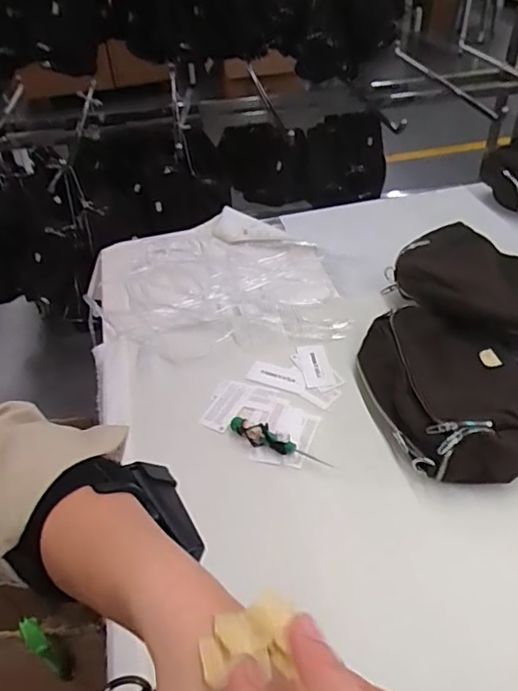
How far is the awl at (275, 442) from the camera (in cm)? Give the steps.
Endpoints: (229, 425), (332, 466)
True span ≈ 13.2 cm
Span in the image = sqrt((332 - 229)^2 + (466 - 425)^2) = 111 px
Focal length ≈ 540 px
Distance = focal length * true span / span in the image = 540 * 13.2 / 111 = 64.2 cm
